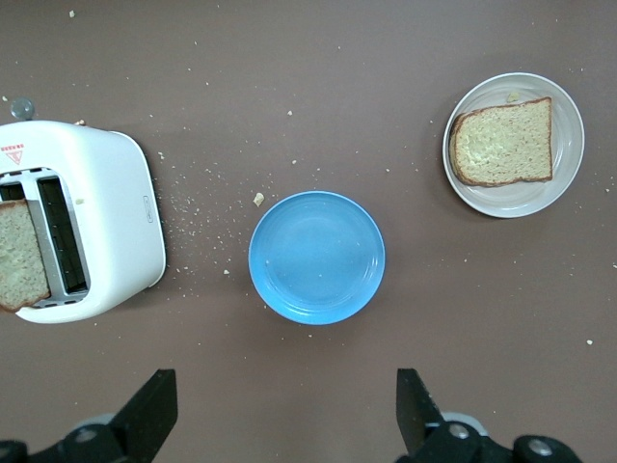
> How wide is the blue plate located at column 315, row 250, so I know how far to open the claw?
I'd estimate 196 mm.
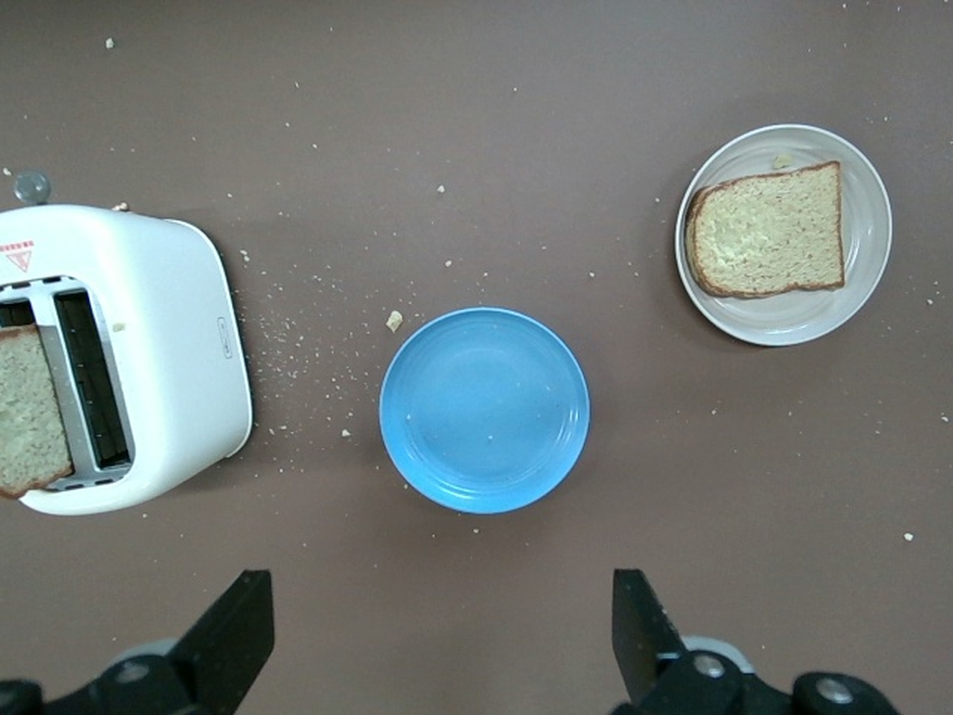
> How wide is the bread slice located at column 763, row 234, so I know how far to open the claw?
I'd estimate 141 mm.
